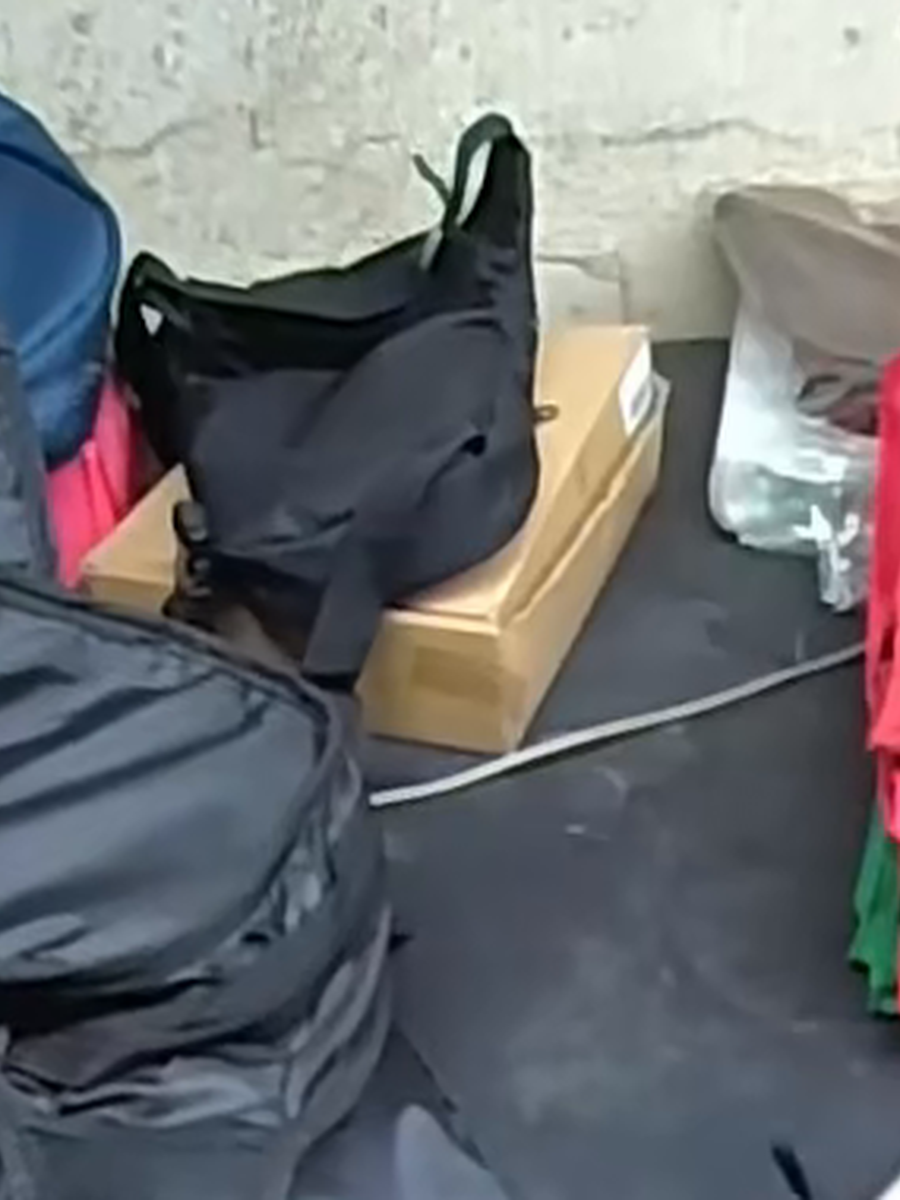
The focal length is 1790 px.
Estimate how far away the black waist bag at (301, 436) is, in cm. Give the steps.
Edge pixels: (504, 116), (326, 687)
Actual size ≈ 28.0 cm
Size in pixels = √((504 − 326)² + (687 − 116)²) = 598 px
Depth = focal length × actual size ÷ size in pixels = 1790 × 28.0 ÷ 598 = 83.8 cm
